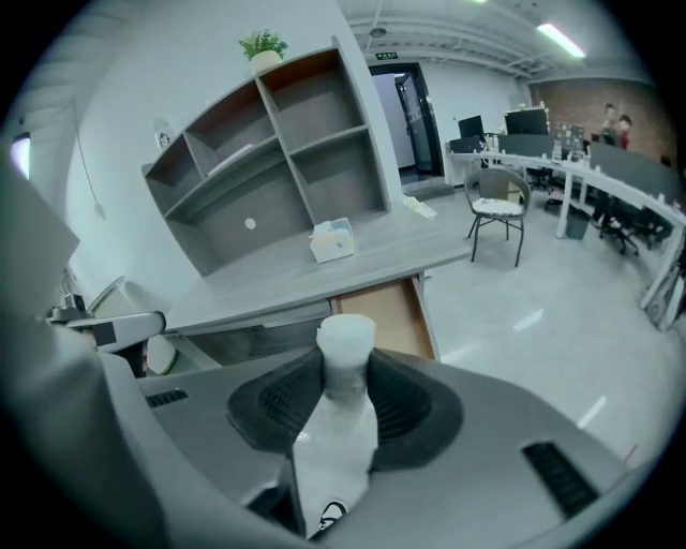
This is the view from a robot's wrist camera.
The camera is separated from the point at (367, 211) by 57.4 cm.
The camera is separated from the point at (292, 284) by 32.3 cm.
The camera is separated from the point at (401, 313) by 34.8 cm.
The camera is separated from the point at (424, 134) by 225.6 cm.
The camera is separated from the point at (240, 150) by 36.7 cm.
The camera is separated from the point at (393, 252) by 30.2 cm.
